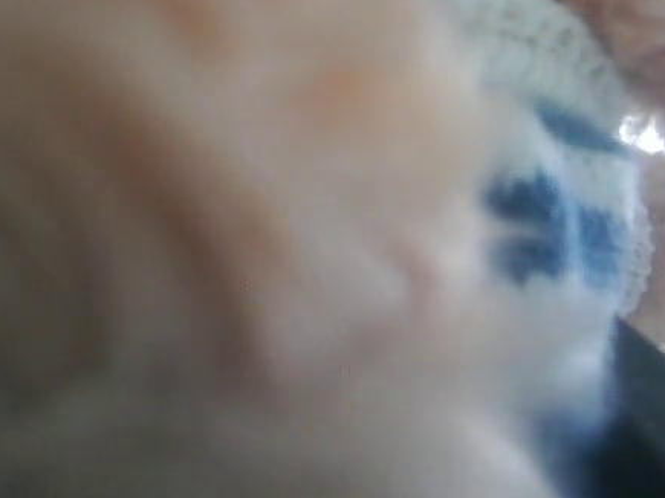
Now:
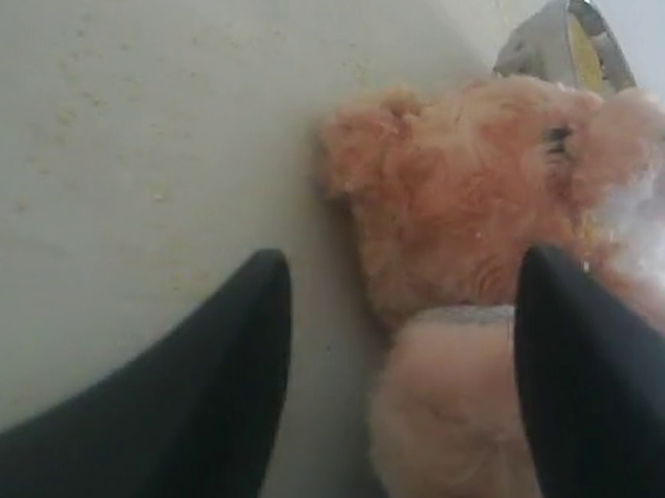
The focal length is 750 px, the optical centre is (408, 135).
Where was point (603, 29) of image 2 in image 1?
out of view
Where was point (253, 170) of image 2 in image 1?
out of view
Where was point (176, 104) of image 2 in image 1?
out of view
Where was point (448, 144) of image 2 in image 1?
out of view
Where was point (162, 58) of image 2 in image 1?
out of view
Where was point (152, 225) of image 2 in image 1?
out of view
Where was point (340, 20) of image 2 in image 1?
out of view
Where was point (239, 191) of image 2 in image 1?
out of view
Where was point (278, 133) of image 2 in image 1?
out of view
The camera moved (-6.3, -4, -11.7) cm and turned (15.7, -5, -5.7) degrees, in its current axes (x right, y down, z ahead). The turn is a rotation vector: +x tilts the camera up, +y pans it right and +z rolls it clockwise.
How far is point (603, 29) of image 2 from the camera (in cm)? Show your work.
Same point in image 1: out of view, so can't triangulate
Estimated depth ≈ 46.3 cm
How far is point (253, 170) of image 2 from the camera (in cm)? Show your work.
Same point in image 1: out of view, so can't triangulate
Estimated depth ≈ 23.6 cm
